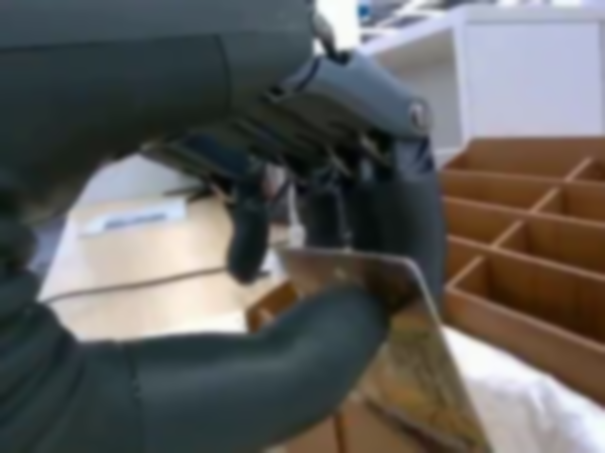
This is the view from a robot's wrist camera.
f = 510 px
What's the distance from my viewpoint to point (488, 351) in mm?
163
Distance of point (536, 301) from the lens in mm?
178
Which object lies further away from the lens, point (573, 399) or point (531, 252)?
point (531, 252)
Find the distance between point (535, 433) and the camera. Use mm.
133
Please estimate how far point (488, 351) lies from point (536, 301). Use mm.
32
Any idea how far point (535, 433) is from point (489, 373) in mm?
23
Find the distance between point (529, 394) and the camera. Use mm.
138
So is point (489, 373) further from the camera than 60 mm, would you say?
Yes.
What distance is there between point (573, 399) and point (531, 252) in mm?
87
